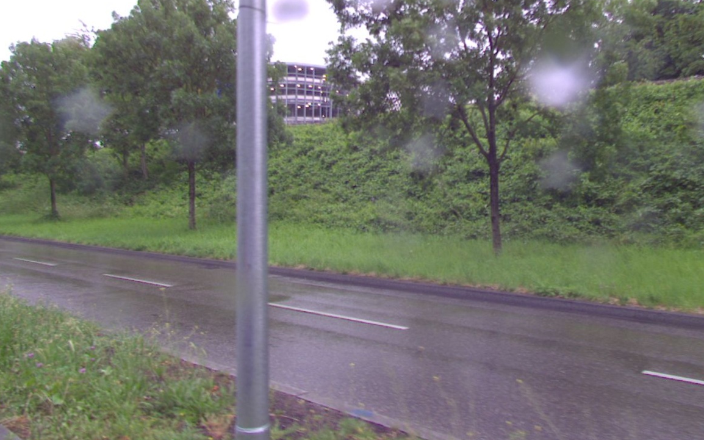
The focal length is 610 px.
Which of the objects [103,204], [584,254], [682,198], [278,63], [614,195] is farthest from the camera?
[103,204]

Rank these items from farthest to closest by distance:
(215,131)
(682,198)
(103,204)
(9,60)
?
(103,204) → (9,60) → (215,131) → (682,198)

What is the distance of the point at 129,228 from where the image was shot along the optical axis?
2877cm

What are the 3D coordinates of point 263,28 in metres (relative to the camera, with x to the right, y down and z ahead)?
(-0.47, -1.00, 3.27)

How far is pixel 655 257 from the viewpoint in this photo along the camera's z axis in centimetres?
1225

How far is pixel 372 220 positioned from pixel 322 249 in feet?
16.4

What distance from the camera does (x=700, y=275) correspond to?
35.1ft

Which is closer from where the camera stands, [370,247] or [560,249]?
[560,249]

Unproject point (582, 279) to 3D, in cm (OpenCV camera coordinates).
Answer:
(390, 98, 1008)

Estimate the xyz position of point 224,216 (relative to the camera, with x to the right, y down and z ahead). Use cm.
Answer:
(-593, -20, 2914)

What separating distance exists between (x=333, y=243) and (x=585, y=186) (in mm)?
8566

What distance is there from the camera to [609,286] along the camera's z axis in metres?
9.58

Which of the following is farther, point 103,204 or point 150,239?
point 103,204

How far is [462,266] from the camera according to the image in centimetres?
1185

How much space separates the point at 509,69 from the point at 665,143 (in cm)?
756

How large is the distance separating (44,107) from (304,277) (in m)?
25.2

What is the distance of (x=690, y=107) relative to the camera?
829 inches

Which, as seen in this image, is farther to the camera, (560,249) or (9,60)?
(9,60)

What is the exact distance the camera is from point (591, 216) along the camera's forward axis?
1719cm

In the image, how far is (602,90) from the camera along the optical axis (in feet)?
47.9

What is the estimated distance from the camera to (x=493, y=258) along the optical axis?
43.1ft

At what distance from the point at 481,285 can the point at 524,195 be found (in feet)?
32.9

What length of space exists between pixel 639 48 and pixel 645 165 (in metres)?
4.65
